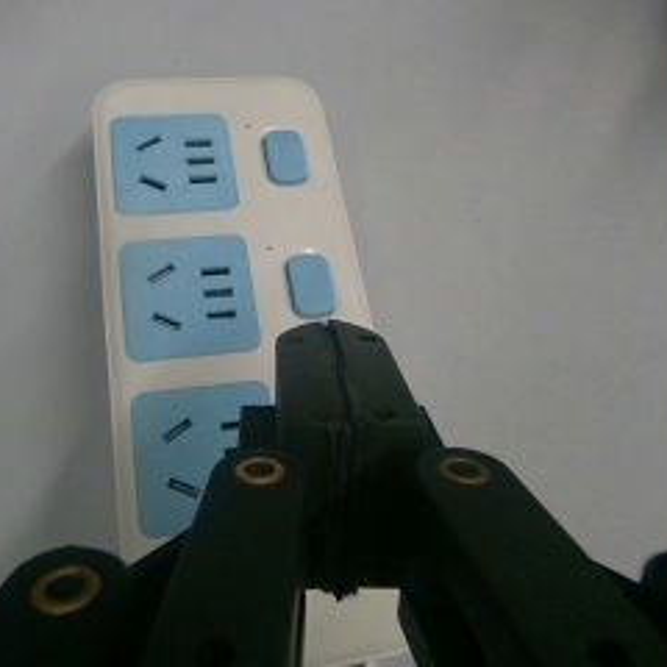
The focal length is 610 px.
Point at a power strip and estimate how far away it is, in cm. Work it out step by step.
Position in the image: (232, 265)
Endpoints: (108, 322), (365, 305)
Size in the image = sqrt((365 - 108)^2 + (322 - 305)^2) = 258 px
Real size: about 7.0 cm
Distance from the camera = focal length * real size / size in the image = 610 * 7.0 / 258 = 16.6 cm
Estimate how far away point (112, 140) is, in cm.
17.6
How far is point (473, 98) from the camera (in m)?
0.238
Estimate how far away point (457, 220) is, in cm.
21.6
